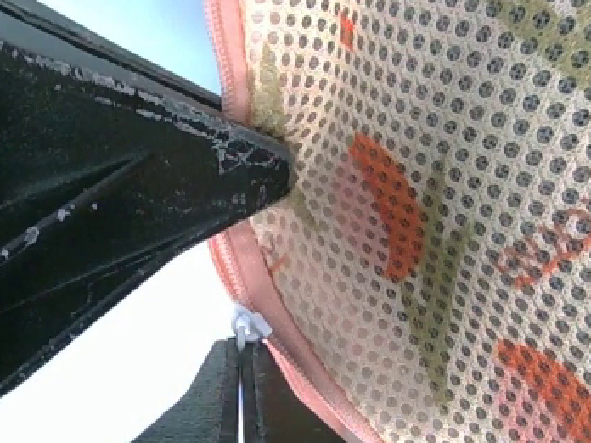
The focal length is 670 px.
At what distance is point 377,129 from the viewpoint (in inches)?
5.38

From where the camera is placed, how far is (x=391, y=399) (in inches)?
5.81

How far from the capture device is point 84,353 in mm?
195

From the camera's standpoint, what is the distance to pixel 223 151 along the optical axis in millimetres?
129

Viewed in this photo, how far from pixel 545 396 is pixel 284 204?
67mm

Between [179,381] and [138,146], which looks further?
[179,381]

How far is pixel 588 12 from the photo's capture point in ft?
0.356

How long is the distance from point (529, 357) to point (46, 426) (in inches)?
5.83

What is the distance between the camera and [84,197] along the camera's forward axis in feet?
0.360

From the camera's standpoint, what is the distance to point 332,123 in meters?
0.144

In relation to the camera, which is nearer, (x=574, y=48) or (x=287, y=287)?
(x=574, y=48)

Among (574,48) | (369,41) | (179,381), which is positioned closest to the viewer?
(574,48)

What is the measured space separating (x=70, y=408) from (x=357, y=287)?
0.106 m

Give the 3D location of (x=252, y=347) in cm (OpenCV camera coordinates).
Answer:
(-0.9, 2.6, 13.5)

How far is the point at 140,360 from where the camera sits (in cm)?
19.0

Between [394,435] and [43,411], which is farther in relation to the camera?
[43,411]

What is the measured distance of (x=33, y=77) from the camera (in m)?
0.095

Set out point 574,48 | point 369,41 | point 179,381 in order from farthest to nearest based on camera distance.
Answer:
point 179,381 → point 369,41 → point 574,48

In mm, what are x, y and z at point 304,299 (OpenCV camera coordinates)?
(2, 18, 153)

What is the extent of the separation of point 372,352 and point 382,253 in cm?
2.2

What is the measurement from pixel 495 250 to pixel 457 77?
0.032 m

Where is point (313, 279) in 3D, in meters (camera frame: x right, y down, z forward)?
(0.003, 0.013, 0.152)
